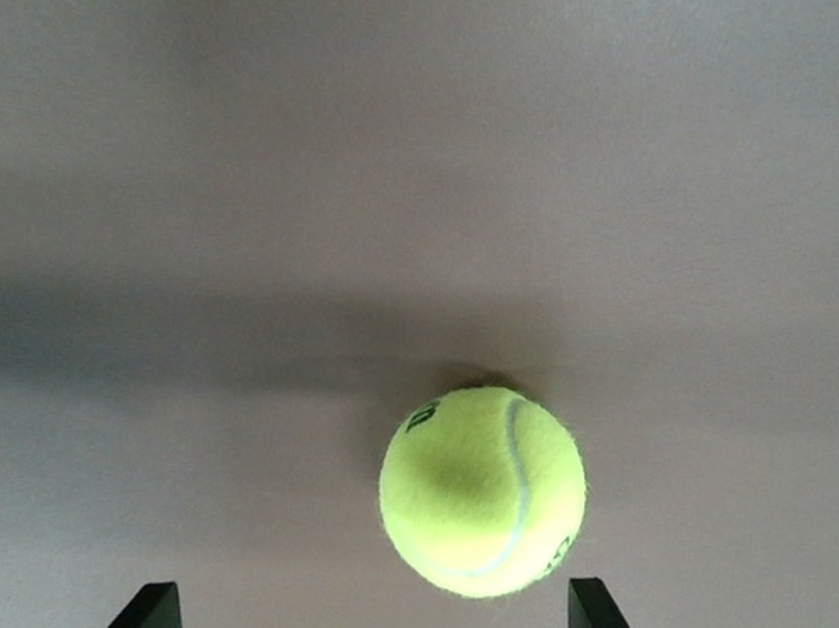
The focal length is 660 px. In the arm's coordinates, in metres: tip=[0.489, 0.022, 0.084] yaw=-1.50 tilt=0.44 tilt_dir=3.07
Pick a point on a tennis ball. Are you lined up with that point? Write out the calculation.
Tennis ball: at (483, 491)
Where the gripper would land: (391, 470)
Error right in the picture ≈ 0.027 m
Error up in the picture ≈ 0.005 m (measured in the arm's xy plane; from this camera angle, the point appears below the landing spot)
Picture right, in the arm's axes = (cos(yaw), sin(yaw)) = (cos(-1.50), sin(-1.50)) = (0.071, -0.997)
Picture up, in the arm's axes = (-sin(yaw), cos(yaw)) = (0.997, 0.071)
Move = error right × picture right + error up × picture up = 0.027 × (0.071, -0.997) + 0.005 × (0.997, 0.071) = (0.007, -0.027) m
Goal = tip + move = (0.489, 0.022) + (0.007, -0.027) = (0.496, -0.005) m
Length of the move = √(0.007² + (-0.027)²) = 0.028 m
Lined up (within 0.02 m)? 0.028 ≥ 0.02, so no
